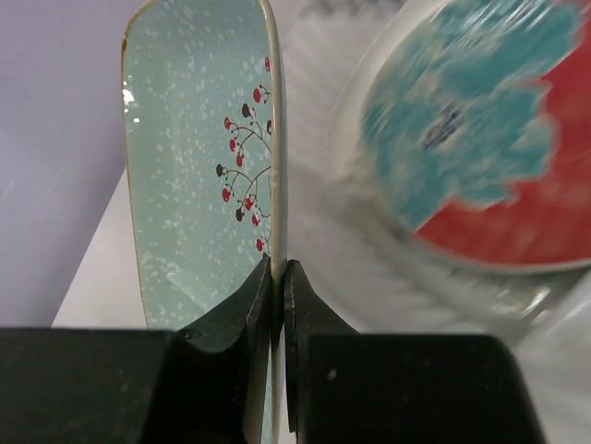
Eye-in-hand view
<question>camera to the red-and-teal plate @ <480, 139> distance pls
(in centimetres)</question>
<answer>About 25.7 centimetres</answer>
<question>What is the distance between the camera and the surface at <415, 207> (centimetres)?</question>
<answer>About 26.7 centimetres</answer>
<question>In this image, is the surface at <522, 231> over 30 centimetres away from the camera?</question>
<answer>No</answer>
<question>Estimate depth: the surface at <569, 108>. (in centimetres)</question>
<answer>About 23.1 centimetres</answer>
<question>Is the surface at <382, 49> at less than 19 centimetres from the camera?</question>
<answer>No</answer>
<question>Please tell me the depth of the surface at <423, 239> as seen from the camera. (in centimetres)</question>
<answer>About 25.7 centimetres</answer>
